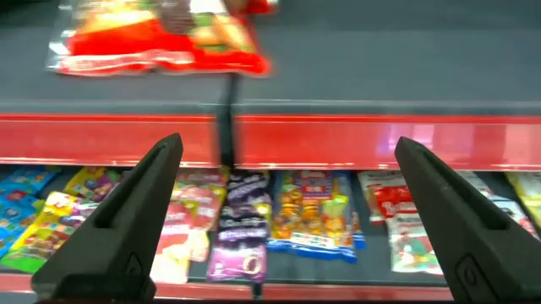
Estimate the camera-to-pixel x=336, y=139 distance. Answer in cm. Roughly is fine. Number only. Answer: 18
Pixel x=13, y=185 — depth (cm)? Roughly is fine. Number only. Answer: 52
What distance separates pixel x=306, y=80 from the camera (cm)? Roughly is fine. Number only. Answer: 19
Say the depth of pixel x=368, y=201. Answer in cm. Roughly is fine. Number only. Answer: 50
